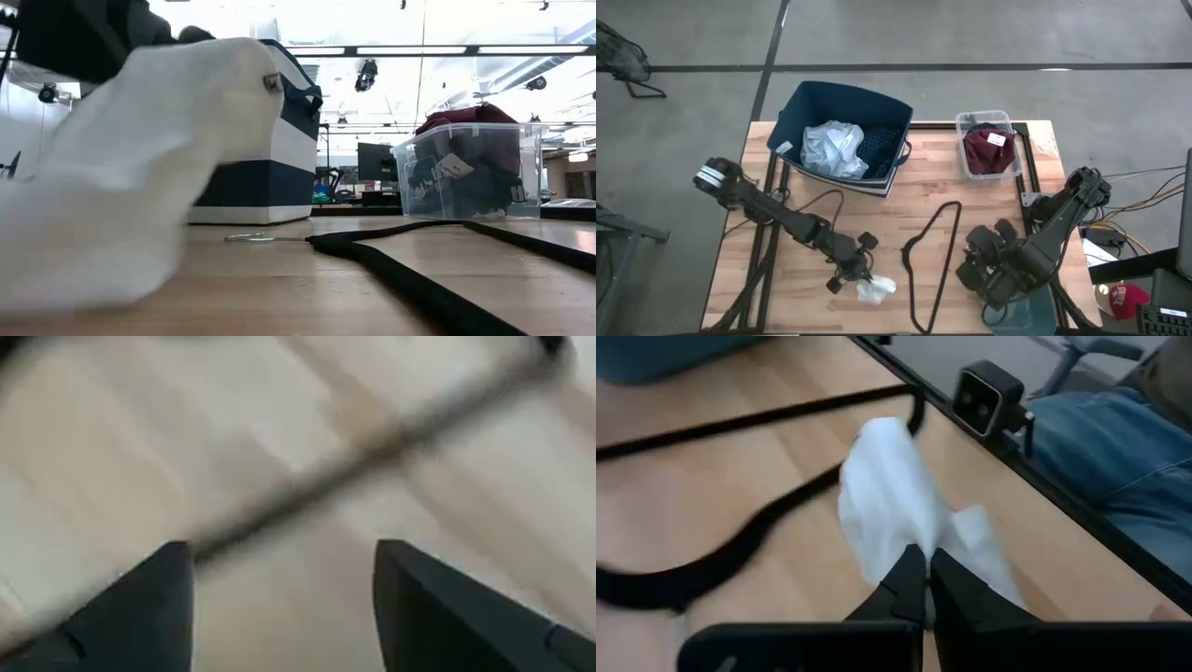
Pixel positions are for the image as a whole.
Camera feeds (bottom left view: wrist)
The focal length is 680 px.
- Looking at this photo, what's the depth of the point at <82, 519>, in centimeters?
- approximately 30.5 centimeters
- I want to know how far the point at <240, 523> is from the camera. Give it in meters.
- approximately 0.312 meters
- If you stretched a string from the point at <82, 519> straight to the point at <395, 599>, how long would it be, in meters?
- approximately 0.234 meters
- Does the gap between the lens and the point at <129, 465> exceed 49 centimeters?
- no
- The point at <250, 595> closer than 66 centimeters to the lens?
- yes
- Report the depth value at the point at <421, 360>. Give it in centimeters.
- approximately 33.1 centimeters
